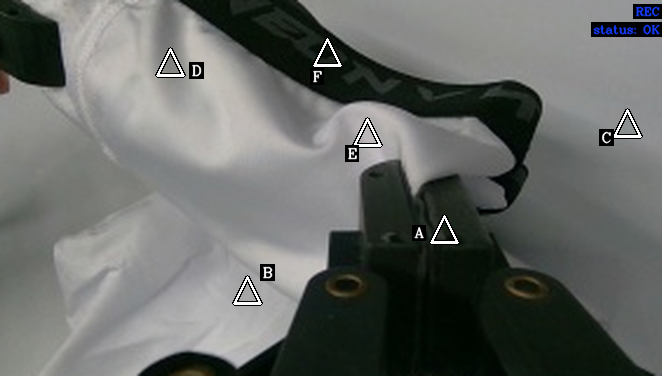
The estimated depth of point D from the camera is 14.9 cm.
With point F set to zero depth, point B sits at 6.4 cm.
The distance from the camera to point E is 12.0 cm.
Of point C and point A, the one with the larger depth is point C.
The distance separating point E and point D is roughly 6.7 cm.
